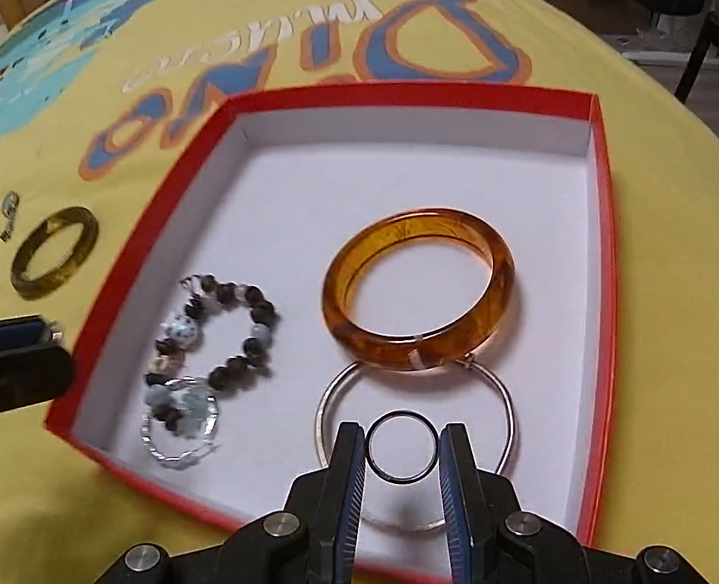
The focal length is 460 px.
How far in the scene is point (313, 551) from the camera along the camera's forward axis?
0.072 meters

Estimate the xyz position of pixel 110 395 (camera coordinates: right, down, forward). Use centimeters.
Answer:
(-11.6, 4.5, 18.5)

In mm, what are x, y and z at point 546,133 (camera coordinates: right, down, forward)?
(91, -80, 205)

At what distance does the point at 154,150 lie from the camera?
0.306m

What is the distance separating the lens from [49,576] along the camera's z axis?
14.0cm

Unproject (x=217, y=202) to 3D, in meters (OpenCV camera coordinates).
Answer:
(-0.081, -0.051, 0.248)

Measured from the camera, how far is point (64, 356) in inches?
4.95

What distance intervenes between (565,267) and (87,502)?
232 mm

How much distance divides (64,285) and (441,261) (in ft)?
0.749

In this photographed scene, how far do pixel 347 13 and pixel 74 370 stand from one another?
0.412 metres

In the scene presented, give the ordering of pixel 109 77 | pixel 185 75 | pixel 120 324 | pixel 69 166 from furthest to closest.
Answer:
pixel 109 77 > pixel 185 75 > pixel 69 166 > pixel 120 324

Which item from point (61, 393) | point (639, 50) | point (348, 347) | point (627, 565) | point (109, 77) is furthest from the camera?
point (639, 50)

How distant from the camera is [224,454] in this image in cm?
16.6

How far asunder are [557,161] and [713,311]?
106mm

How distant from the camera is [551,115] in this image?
19.6cm

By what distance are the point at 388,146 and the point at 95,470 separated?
0.219 metres

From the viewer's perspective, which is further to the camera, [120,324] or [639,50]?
[639,50]

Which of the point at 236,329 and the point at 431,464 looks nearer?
the point at 431,464

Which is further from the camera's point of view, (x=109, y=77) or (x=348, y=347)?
(x=109, y=77)

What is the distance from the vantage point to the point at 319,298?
0.197m

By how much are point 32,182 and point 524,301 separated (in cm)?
43.0

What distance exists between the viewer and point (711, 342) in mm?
145

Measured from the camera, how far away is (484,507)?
0.263 ft
